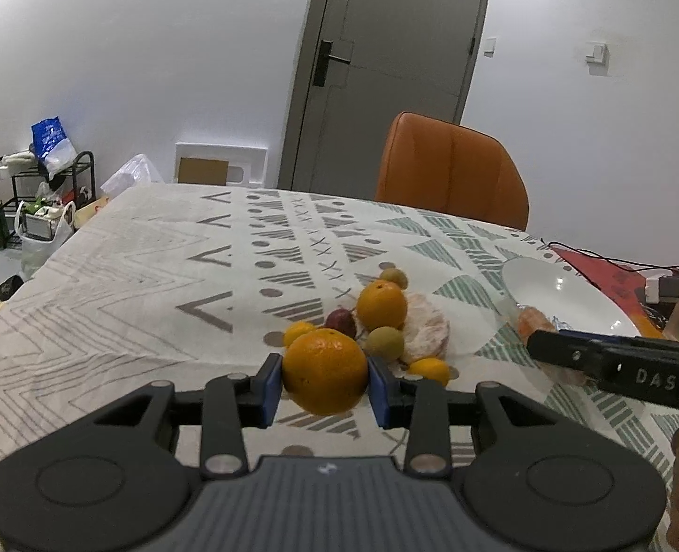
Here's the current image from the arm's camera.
Find the depth of point (567, 102). Use millimeters. No need to be exact.
Answer: That's 970 mm.
Find the depth of point (126, 117). Use millimeters. No need to be exact.
Answer: That's 1346 mm.
Find the depth of point (438, 112). Use millimeters. No need to be exact.
Answer: That's 1647 mm.
Find the depth of point (549, 378). Use millimeters. No need to be exact.
Answer: That's 261 mm.
